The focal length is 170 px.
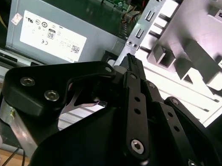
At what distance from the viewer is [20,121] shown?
0.075 meters

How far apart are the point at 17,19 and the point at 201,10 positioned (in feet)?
1.041

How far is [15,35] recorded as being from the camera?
0.214 metres

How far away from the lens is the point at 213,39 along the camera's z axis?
0.341 metres

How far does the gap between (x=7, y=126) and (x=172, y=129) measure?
0.081 m

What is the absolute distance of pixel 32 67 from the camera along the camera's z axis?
0.087m

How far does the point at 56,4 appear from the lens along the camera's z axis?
19.7 cm

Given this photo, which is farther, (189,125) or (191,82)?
(191,82)

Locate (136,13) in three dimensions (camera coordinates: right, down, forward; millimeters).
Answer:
(38, -104, 245)

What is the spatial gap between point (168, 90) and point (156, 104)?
355 millimetres

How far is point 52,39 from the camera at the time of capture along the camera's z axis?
214 mm

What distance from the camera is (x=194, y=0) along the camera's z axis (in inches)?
11.94

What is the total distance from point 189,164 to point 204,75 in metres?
0.234

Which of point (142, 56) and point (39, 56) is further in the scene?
point (142, 56)

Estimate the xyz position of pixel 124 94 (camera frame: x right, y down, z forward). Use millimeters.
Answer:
(8, 7, 98)

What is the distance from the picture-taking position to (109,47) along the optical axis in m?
0.212

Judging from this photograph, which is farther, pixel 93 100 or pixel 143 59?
pixel 143 59
